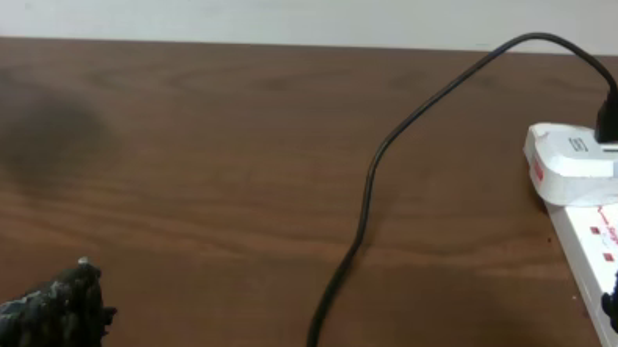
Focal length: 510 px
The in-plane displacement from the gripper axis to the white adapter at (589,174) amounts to 15 cm to the right and 9 cm down.
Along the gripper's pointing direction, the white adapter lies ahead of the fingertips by 20 cm.
